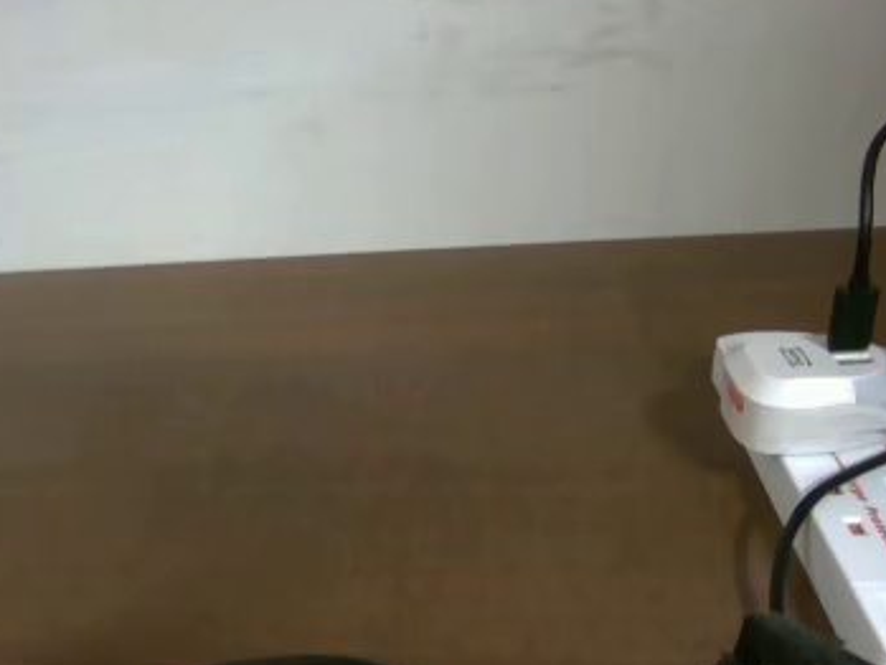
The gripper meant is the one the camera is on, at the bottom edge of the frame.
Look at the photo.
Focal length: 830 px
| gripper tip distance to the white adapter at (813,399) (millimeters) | 301 |
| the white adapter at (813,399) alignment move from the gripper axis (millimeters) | right 188 and down 86 |
